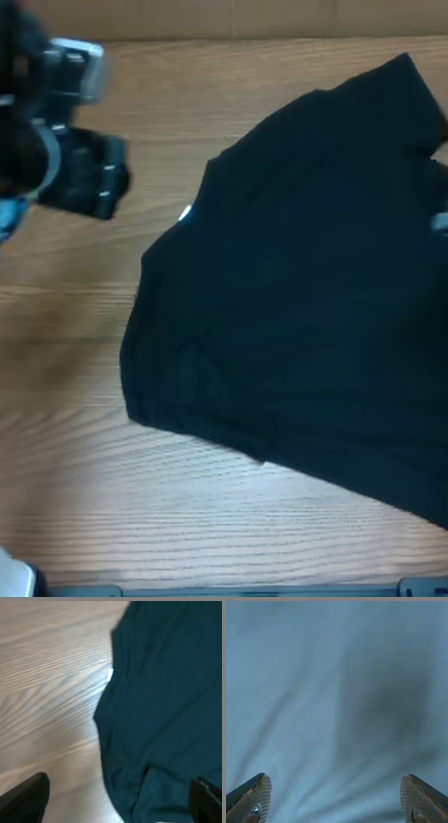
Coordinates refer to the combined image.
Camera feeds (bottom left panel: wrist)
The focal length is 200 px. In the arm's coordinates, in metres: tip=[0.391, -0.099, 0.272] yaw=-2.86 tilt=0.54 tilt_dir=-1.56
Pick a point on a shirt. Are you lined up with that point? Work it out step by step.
Shirt: pixel (212, 693)
Going straight down, the gripper lands at: (95, 740)
Gap right in the picture: about 0.235 m
Gap up in the picture: about 0.094 m
Picture right, in the arm's axes = (cos(yaw), sin(yaw)) = (cos(-2.86), sin(-2.86)) = (-0.961, -0.278)
Picture up, in the arm's axes = (-sin(yaw), cos(yaw)) = (0.278, -0.961)
Move = gap right * picture right + gap up * picture up = 0.235 * (-0.961, -0.278) + 0.094 * (0.278, -0.961) = (-0.200, -0.156) m
Goal = tip + move = (0.391, -0.099) + (-0.200, -0.156) = (0.191, -0.255) m
Distance to move = sqrt((-0.200)^2 + (-0.156)^2) = 0.254 m
Lined up (within 0.02 m)? 0.254 >= 0.02, so no
